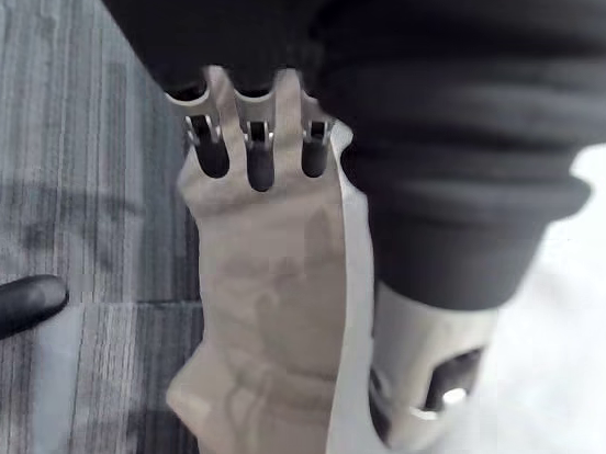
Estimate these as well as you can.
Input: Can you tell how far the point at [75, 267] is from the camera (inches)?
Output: 20.3
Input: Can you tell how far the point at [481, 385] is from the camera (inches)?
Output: 4.9
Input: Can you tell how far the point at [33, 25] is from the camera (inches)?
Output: 21.5
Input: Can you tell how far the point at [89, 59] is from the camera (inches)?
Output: 23.0
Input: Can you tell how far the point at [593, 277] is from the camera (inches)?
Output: 5.1
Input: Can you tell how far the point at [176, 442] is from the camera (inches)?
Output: 21.2
